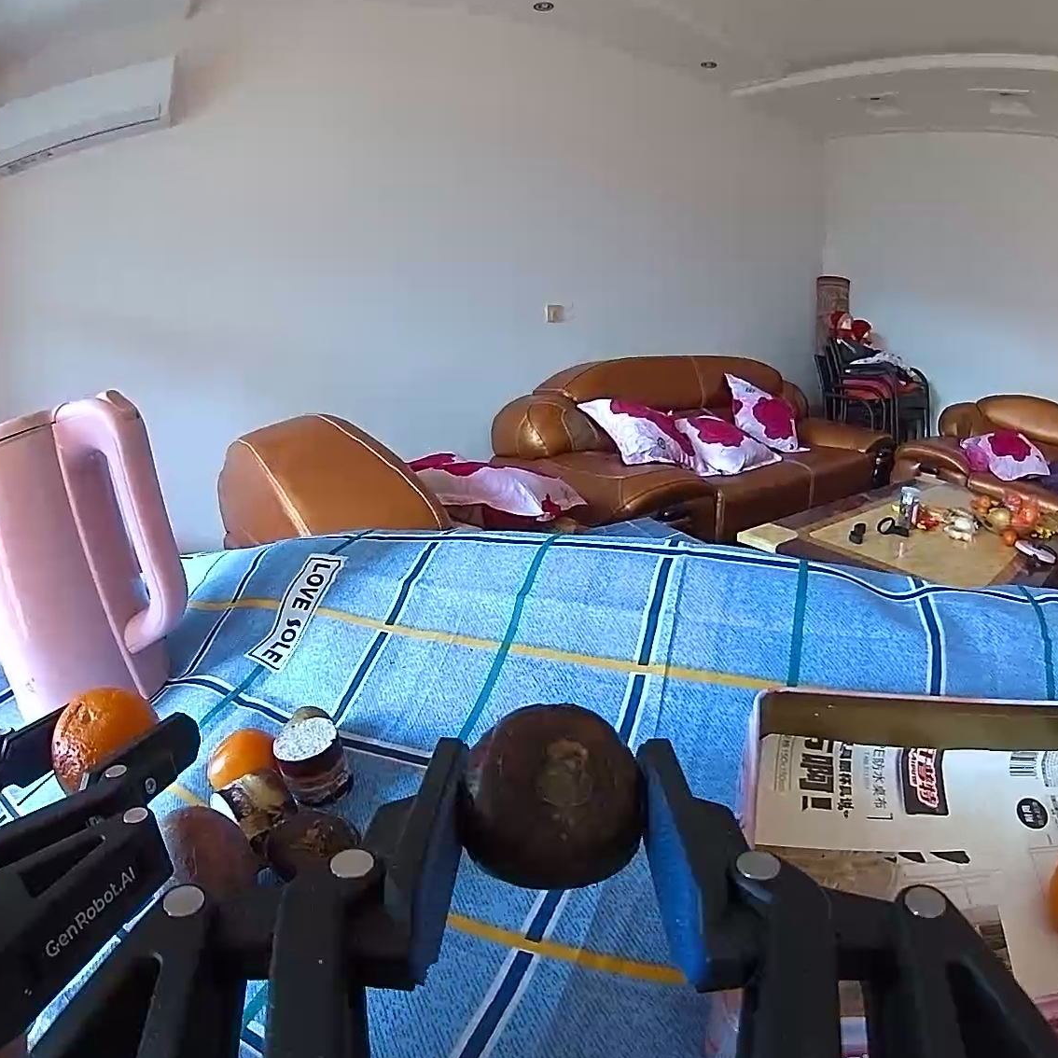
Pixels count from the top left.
### Can you estimate how wide the dark brown round fruit located at (555, 795) actually is? Tell me briefly.
3.2 cm

### So how far away from us is the dark brown round fruit located at (555, 795) in this picture? Tell me briefly.
It's roughly 9.9 cm from the lens.

